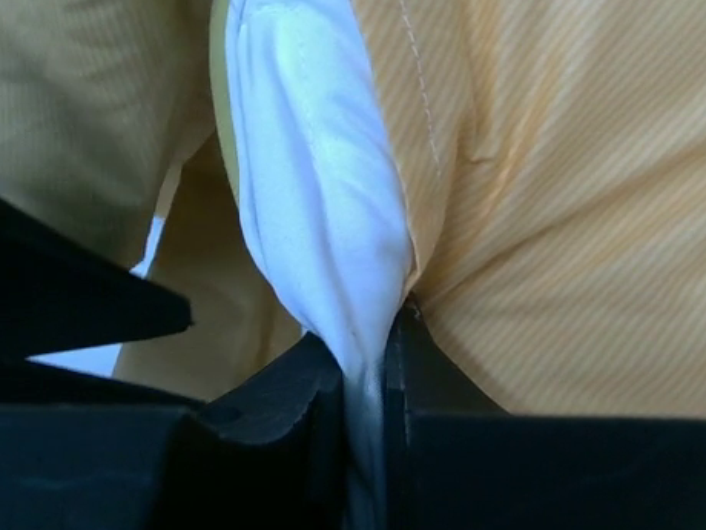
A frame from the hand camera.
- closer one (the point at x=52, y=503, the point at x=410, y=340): the point at x=52, y=503
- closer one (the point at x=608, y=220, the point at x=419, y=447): the point at x=419, y=447
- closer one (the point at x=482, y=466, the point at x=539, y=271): the point at x=482, y=466
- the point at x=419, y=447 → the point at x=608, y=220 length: 15 centimeters
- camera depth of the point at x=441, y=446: 3 centimeters
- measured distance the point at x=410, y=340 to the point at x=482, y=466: 8 centimeters
